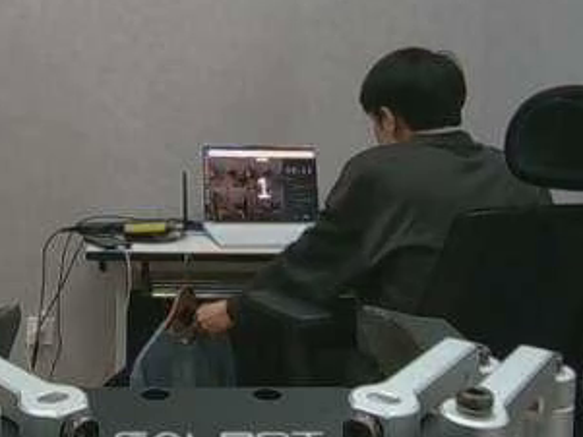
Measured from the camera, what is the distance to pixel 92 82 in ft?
7.468

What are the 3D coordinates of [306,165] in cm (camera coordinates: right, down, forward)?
(4.3, -16.0, 228.6)

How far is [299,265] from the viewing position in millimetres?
1548

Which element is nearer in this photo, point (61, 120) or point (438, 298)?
point (438, 298)

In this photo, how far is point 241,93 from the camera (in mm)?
2377

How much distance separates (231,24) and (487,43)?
0.815 meters

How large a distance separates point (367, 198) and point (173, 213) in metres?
1.047

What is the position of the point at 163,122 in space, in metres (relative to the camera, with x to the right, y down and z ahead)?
(-0.398, -0.300, 2.339)

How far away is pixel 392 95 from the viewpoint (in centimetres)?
154.8

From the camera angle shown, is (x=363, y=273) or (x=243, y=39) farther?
(x=243, y=39)

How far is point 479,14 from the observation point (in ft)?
8.205

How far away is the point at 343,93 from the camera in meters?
2.444

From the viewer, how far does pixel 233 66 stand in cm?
236.1

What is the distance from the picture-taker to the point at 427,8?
2464 millimetres

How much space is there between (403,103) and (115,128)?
108.3cm

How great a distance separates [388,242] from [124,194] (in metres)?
1.134
